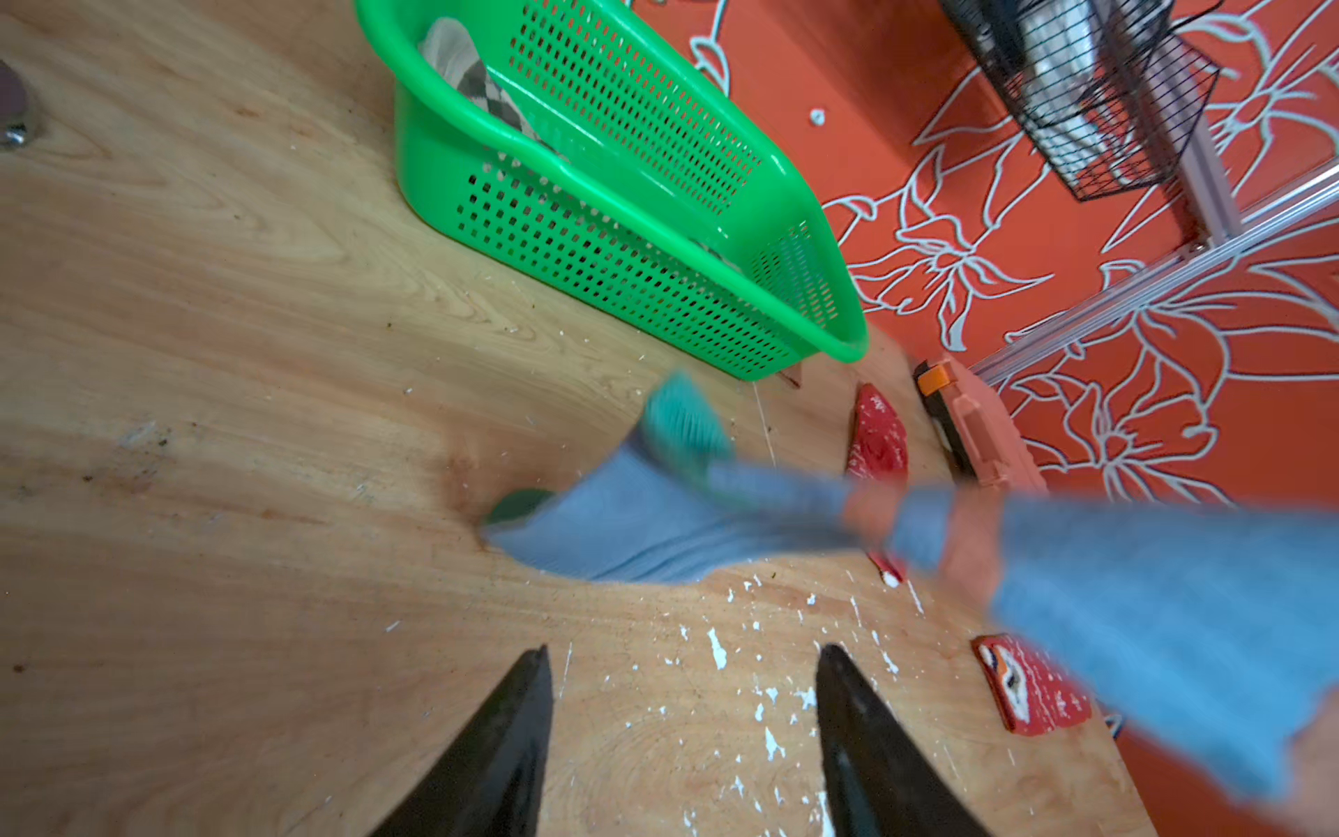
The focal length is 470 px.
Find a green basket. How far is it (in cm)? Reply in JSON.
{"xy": [681, 210], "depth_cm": 47.9}
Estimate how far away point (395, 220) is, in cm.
26.4
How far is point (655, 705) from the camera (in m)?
0.23
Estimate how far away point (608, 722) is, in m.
0.21
